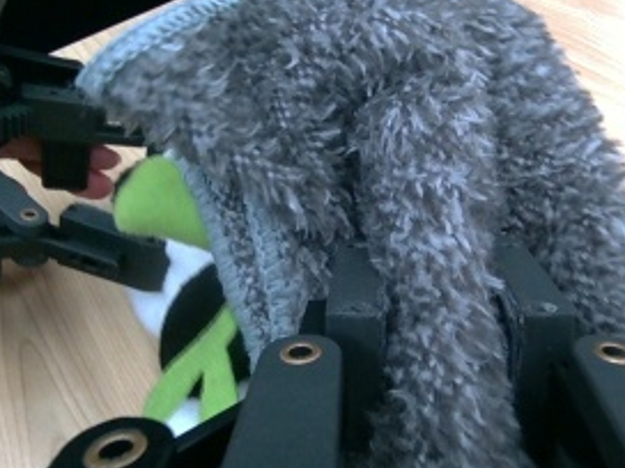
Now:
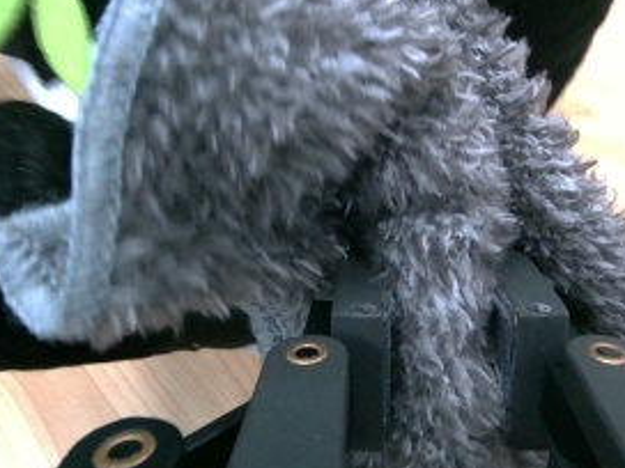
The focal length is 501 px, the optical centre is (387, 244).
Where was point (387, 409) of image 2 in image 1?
moved
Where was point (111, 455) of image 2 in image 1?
on the gripper
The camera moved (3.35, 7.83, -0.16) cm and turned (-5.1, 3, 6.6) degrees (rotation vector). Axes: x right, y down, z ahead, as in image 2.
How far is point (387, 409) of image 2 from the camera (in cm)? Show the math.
Match in image 1: it moved, so can't triangulate
Depth by eye ≈ 8.0 cm
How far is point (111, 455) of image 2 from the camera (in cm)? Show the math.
Match in image 1: it moves with the camera, so can't triangulate
Depth by eye ≈ 5.7 cm
